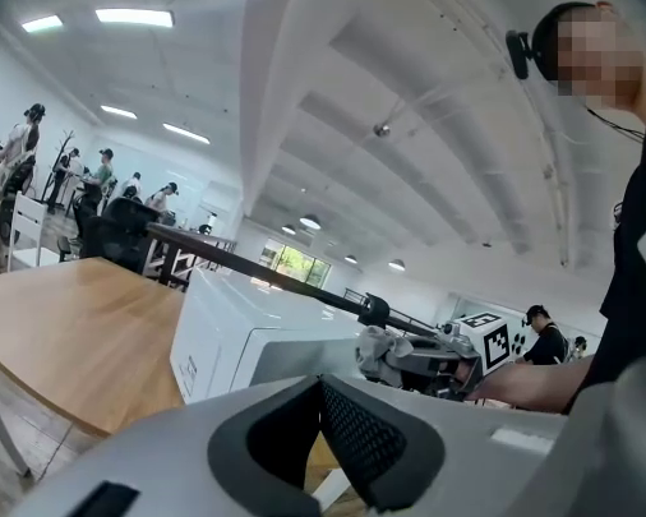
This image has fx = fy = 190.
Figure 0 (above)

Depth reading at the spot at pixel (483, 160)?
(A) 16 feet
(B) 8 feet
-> (B)
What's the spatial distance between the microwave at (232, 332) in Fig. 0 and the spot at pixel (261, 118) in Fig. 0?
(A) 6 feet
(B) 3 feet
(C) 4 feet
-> (A)
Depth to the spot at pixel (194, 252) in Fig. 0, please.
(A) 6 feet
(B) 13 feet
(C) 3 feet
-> (C)
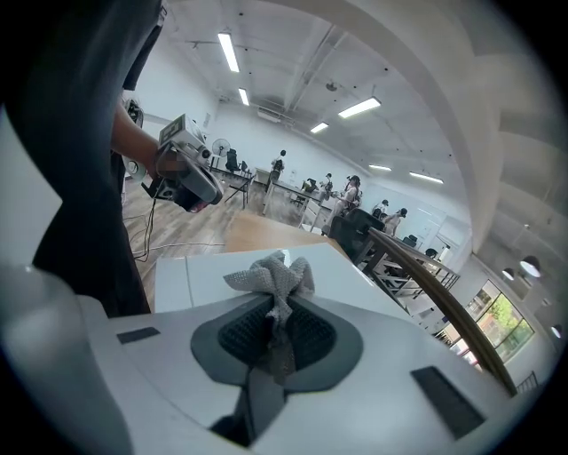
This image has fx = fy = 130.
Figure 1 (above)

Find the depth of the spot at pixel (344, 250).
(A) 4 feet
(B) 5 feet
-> (A)
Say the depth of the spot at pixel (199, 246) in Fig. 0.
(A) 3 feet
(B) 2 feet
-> (A)
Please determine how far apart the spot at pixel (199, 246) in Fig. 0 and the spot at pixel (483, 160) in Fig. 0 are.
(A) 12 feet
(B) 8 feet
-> (A)
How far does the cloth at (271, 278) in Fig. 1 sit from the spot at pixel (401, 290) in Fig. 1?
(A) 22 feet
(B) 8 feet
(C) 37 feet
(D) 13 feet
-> (B)
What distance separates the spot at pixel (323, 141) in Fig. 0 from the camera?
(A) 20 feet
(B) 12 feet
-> (B)
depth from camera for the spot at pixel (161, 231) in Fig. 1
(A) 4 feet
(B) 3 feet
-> (A)
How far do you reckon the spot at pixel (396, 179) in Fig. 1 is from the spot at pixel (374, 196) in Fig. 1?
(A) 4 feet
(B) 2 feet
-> (A)
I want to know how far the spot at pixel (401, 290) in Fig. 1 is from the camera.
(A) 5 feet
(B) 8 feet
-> (A)
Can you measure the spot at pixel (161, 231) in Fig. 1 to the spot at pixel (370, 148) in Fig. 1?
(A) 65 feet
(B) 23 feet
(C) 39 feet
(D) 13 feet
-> (B)
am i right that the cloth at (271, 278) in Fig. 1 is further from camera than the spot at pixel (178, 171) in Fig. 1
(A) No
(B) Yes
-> (A)
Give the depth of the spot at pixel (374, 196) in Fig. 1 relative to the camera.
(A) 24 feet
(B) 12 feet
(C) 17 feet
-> (C)
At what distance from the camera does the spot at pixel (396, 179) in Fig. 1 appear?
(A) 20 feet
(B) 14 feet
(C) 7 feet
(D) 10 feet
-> (B)
